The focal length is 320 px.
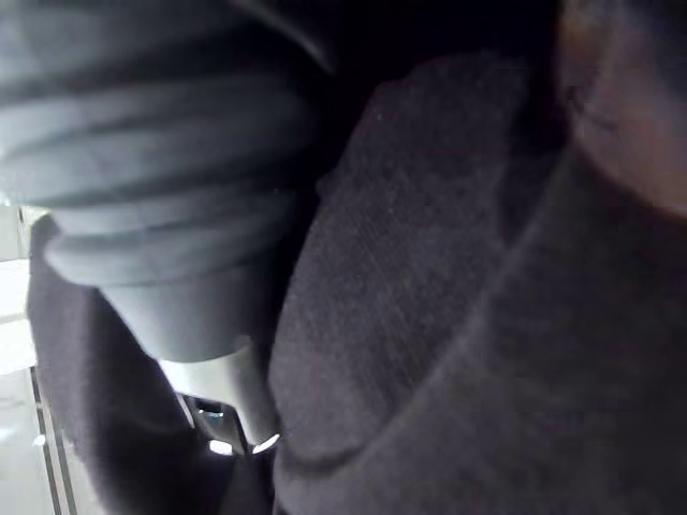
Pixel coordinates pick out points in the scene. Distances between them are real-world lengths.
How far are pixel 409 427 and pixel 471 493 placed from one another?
0.022 metres

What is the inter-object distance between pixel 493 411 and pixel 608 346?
0.106 feet

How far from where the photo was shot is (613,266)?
0.082 m

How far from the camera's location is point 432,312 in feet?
0.322

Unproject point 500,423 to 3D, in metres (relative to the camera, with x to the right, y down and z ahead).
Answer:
(0.043, 0.040, 0.084)

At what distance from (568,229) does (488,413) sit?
0.054 m

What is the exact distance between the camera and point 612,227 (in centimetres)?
8.3

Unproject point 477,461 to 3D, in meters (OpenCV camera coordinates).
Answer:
(0.038, 0.051, 0.087)

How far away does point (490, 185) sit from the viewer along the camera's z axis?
0.092m

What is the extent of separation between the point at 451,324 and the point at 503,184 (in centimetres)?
4.3

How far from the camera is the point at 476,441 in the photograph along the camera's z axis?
0.087 metres

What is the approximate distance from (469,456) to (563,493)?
22 mm

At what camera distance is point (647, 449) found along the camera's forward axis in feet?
0.233

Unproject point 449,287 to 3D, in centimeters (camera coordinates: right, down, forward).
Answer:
(3.4, 0.5, 9.6)

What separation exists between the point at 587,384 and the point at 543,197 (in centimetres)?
5.1

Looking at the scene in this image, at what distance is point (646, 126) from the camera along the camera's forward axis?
3.15 inches

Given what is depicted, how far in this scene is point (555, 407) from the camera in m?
0.083

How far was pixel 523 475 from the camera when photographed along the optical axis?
8.0cm
